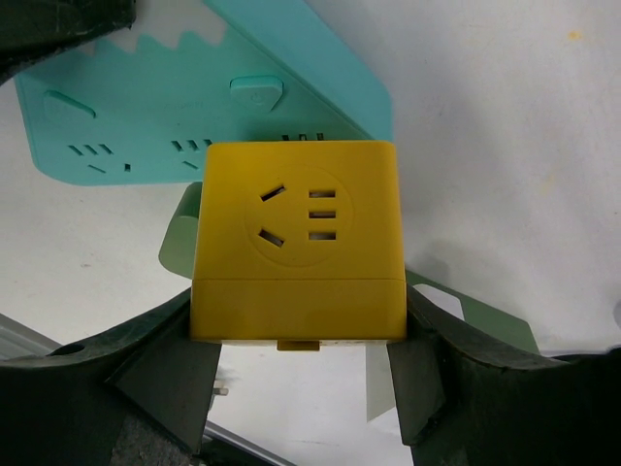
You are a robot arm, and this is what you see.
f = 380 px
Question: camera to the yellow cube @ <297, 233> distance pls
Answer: 4.1 in

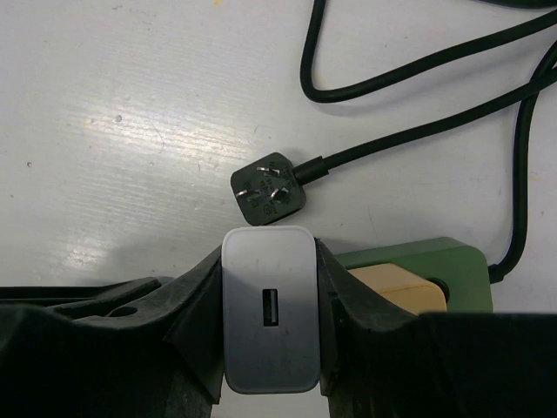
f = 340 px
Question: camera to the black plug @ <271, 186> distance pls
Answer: 7.2 in

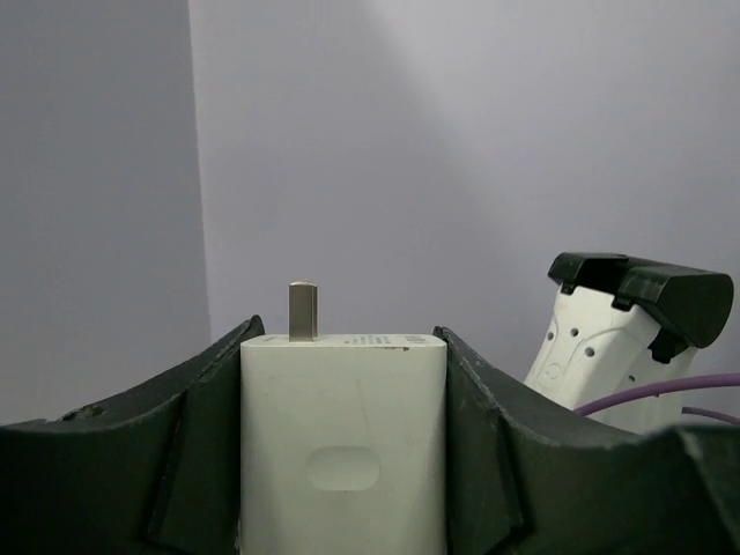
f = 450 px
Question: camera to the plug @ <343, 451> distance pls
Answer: 4.4 in

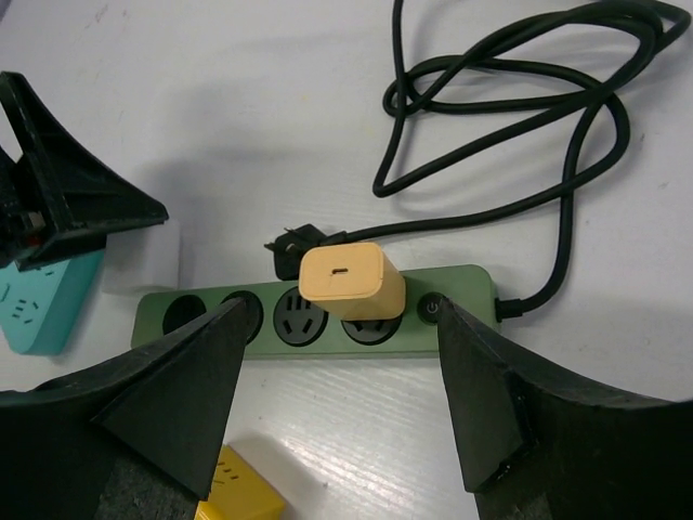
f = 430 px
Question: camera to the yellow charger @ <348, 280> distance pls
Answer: 7.8 in

